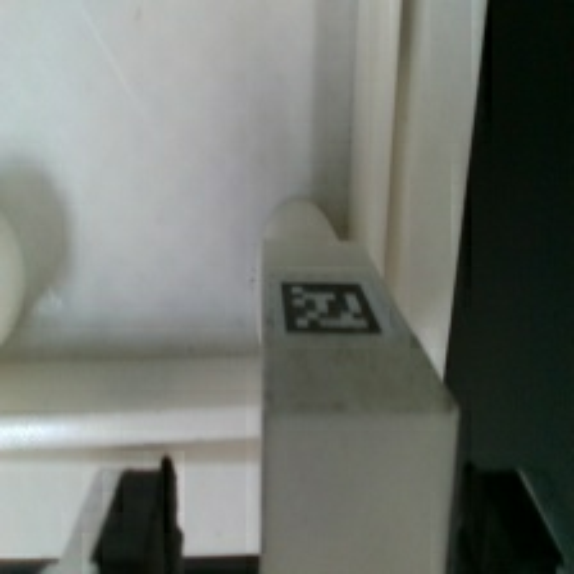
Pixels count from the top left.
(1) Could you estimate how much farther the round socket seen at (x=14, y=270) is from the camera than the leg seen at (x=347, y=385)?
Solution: 7.3 cm.
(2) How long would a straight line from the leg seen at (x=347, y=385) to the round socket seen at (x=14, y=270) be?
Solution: 13.0 cm.
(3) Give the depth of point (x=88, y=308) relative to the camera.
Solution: 15.1 cm.
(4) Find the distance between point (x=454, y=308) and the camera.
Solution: 17.1 cm.
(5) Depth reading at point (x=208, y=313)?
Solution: 15.7 cm.
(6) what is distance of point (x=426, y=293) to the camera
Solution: 13.7 cm.
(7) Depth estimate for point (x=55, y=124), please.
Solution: 14.0 cm.
